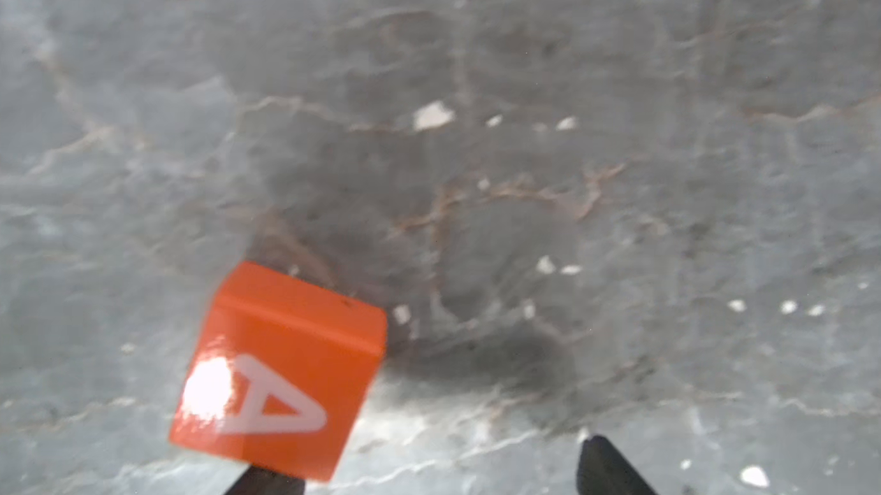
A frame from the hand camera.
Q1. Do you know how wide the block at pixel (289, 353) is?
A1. The block at pixel (289, 353): about 1.1in.

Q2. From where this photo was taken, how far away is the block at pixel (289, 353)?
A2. The block at pixel (289, 353) sits about 2.9in away.

